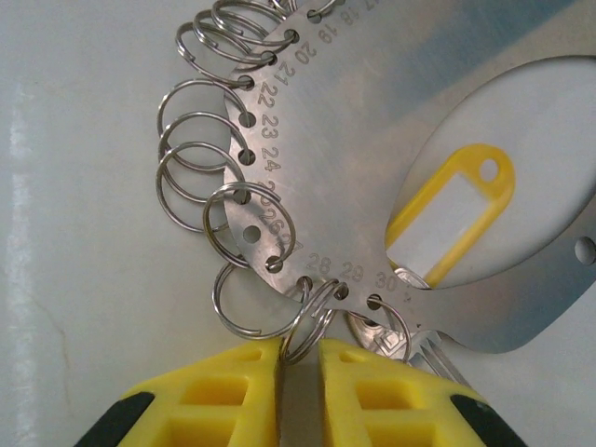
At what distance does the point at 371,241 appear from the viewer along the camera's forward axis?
0.10 m

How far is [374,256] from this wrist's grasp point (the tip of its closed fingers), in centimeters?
3.2

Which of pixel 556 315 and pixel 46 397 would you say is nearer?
pixel 46 397

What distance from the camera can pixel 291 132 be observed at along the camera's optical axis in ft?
0.31

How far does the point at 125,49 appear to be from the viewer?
9.6cm

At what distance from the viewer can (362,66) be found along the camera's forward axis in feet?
0.33

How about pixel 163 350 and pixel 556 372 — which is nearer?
pixel 163 350

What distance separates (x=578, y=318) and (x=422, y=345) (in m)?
0.06

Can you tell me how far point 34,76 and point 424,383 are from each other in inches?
4.49

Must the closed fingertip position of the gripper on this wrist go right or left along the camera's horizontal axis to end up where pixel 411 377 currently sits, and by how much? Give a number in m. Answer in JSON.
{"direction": "right", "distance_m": 0.021}

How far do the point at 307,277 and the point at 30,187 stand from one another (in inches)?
2.80

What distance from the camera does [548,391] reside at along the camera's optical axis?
0.364 ft

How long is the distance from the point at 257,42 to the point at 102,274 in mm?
72

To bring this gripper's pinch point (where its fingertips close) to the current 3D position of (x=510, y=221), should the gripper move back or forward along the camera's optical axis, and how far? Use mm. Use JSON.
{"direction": "forward", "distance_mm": 19}

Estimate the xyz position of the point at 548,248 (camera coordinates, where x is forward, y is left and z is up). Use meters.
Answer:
(0.114, -0.079, -0.008)

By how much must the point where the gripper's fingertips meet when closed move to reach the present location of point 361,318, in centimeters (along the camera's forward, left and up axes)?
(0.3, -1.6, 0.9)

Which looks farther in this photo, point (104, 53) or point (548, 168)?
point (548, 168)

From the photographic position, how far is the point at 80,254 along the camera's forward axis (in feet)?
0.29

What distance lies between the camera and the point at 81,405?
3.35 inches

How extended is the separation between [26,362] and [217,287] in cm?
4.6

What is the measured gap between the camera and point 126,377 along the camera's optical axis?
8.8 cm

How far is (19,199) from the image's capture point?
0.09m

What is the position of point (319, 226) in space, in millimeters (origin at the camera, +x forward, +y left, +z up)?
(96, -6, -1)

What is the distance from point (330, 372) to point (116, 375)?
52 mm

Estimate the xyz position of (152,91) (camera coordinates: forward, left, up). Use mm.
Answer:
(96, 38, 35)
